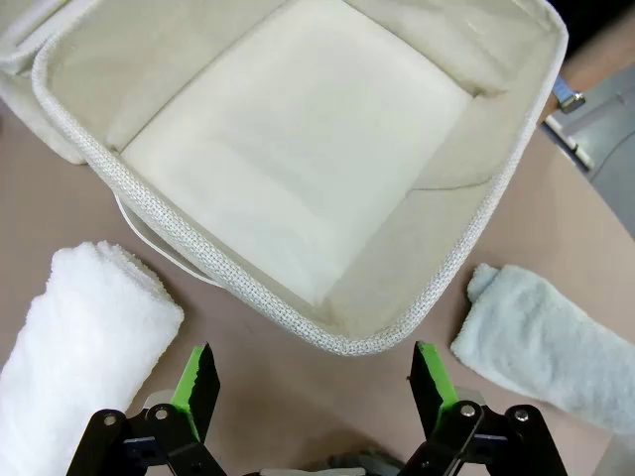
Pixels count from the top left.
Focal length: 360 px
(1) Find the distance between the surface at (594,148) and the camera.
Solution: 1405 mm
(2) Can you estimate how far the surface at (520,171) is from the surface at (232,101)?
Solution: 269 mm
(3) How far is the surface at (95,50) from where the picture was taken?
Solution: 153 mm
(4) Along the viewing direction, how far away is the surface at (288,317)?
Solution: 117 mm
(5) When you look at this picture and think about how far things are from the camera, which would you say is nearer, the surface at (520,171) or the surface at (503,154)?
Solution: the surface at (503,154)
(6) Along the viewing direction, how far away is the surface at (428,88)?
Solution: 295 mm
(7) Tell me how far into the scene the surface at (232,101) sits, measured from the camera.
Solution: 268 mm
